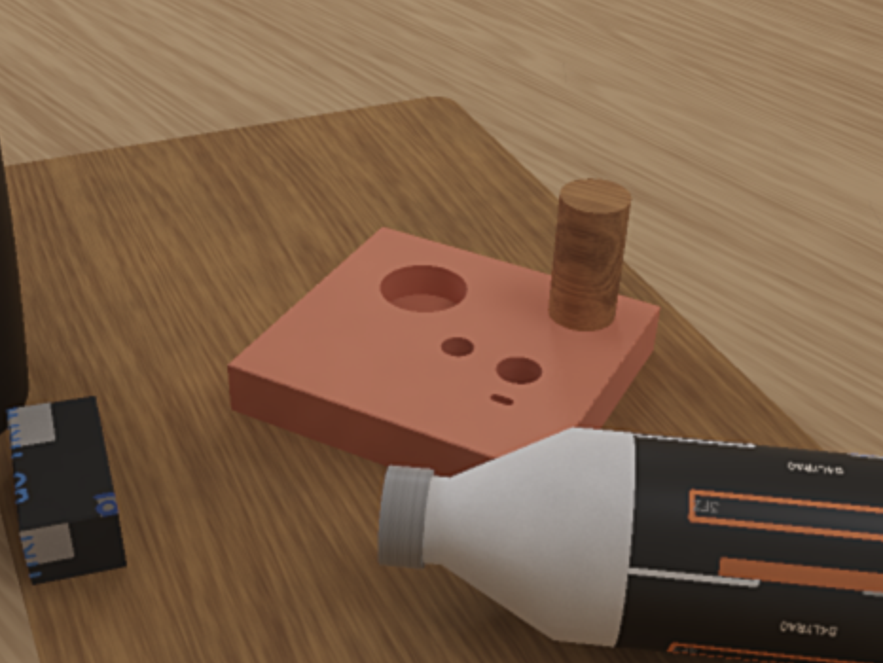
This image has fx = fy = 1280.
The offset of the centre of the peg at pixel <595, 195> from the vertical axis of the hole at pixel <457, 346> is 54 mm.
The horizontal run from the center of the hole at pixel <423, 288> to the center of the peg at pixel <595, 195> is 63 mm.
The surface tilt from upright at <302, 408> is 0°.
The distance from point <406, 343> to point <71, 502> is 140 mm.
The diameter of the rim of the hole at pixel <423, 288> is 35 mm.
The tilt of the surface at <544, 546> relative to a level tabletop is 60°.
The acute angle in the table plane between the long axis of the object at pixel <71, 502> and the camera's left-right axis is 72°.
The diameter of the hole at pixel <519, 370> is 17 mm.
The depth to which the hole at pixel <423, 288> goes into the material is 14 mm.
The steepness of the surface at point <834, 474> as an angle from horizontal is 3°.
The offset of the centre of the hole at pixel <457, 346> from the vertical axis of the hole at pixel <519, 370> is 26 mm.
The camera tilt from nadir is 56°.
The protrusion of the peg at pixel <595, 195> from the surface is 51 mm.
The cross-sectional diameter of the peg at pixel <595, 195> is 26 mm.
